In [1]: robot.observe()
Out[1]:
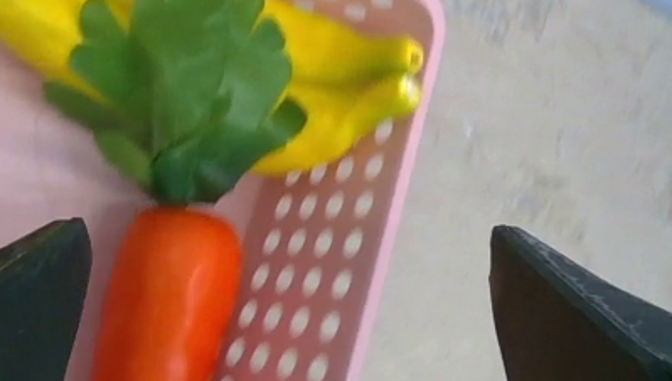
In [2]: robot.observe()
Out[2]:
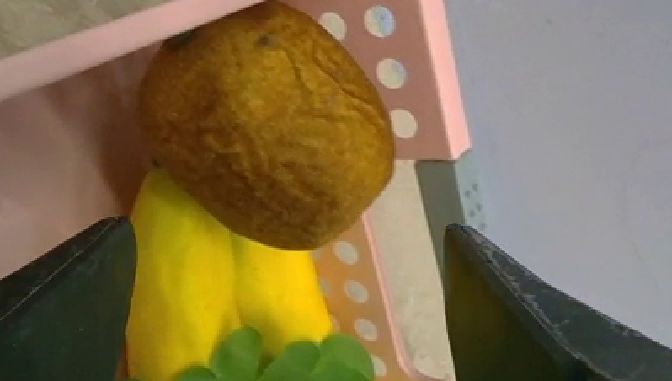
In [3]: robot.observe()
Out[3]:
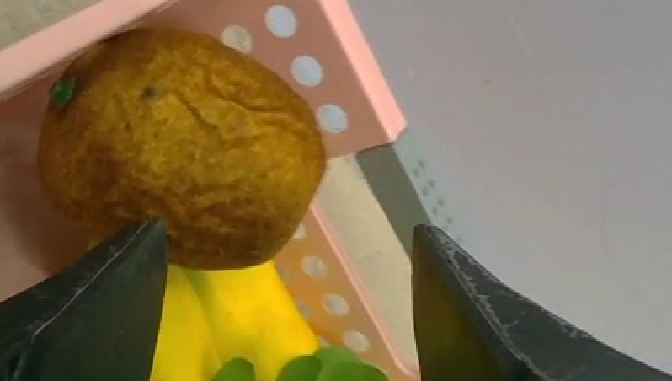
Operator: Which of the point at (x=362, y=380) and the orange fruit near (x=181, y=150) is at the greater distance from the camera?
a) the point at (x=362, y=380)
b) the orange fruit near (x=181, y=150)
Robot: a
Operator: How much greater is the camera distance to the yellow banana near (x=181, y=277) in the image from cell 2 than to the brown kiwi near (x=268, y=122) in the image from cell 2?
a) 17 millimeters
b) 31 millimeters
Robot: b
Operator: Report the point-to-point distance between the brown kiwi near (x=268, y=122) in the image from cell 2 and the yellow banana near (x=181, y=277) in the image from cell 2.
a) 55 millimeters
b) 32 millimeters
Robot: a
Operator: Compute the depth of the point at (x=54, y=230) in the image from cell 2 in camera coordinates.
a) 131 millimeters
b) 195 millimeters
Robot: b
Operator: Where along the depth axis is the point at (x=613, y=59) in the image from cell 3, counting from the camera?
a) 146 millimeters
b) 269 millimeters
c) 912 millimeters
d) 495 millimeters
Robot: b
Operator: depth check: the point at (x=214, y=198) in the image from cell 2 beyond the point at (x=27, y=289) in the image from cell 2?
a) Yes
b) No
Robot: a
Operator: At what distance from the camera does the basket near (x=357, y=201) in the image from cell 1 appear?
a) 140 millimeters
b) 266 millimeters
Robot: b
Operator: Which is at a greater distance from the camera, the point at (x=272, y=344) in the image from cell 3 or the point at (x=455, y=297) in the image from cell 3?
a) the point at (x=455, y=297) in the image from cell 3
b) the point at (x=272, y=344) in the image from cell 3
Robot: b
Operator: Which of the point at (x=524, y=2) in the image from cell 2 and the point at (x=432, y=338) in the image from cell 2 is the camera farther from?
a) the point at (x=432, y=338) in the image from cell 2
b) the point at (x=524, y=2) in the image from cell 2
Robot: b
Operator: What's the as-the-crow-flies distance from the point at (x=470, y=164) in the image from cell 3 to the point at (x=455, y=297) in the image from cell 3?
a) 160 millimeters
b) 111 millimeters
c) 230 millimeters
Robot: c
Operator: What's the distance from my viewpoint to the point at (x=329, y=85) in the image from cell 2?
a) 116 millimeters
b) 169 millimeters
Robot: b
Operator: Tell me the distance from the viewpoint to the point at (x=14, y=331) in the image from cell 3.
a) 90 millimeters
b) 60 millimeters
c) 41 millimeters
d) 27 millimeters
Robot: a
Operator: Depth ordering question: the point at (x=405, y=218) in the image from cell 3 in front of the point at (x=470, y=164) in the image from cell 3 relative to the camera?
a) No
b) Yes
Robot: b
